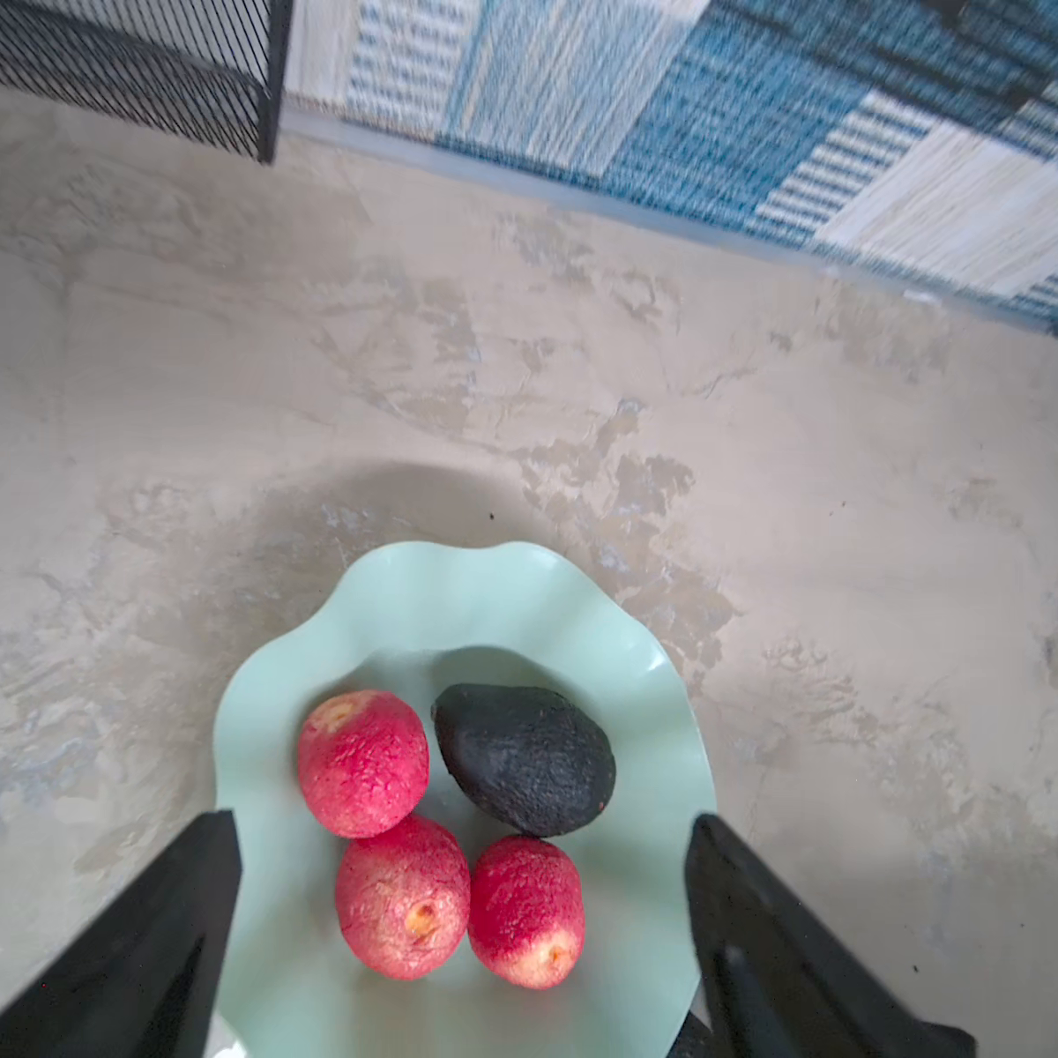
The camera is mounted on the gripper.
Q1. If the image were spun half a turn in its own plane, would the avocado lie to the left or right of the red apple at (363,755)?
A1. left

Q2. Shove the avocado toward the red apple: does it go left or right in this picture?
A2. left

